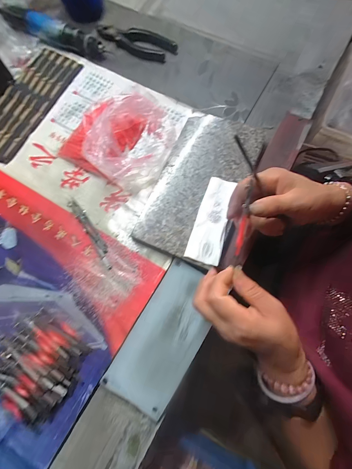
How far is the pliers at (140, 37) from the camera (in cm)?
43.9
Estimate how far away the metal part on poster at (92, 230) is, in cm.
36.3
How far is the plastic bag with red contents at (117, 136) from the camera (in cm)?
37.0
